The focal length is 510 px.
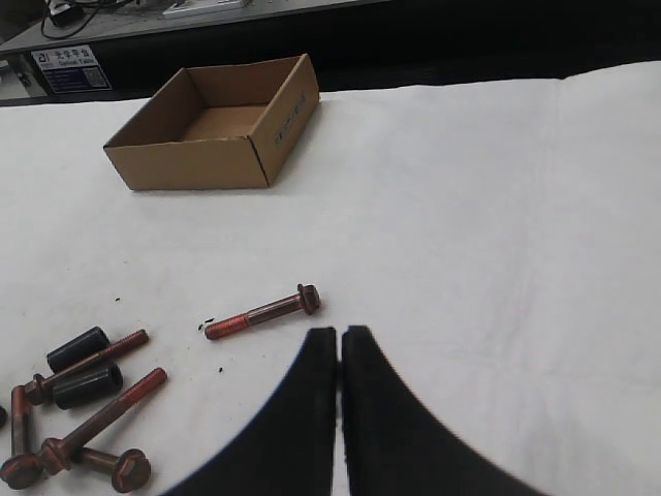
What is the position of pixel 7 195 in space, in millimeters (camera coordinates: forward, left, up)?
(532, 345, 30)

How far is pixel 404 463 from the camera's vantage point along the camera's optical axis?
0.071 metres

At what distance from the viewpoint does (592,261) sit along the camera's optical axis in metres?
0.300

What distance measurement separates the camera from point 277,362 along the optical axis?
295 millimetres

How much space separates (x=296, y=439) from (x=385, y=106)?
17.54 inches

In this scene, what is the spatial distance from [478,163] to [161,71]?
50.0 cm

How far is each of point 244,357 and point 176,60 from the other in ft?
1.692

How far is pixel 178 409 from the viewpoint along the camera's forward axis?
0.286 m

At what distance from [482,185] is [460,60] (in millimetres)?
239

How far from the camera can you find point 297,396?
9.0 centimetres

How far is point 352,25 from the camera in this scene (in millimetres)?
600

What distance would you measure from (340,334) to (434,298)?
61 millimetres

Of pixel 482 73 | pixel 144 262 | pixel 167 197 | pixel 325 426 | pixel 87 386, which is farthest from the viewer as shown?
pixel 482 73

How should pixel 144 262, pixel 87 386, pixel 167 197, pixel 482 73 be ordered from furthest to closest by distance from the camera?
pixel 482 73, pixel 167 197, pixel 144 262, pixel 87 386

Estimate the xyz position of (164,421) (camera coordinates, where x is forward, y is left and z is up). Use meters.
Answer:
(0.283, 0.096, -0.109)

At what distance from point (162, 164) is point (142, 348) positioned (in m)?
0.179

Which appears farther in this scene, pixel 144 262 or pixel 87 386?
pixel 144 262

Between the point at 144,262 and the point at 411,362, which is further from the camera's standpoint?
the point at 144,262

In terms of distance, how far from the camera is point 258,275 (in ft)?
1.163

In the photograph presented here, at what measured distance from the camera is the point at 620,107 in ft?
1.340

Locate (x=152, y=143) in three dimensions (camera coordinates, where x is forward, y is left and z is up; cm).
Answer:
(49.9, 18.2, 8.0)

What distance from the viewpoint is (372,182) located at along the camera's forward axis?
16.00 inches

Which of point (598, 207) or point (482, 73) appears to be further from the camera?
point (482, 73)
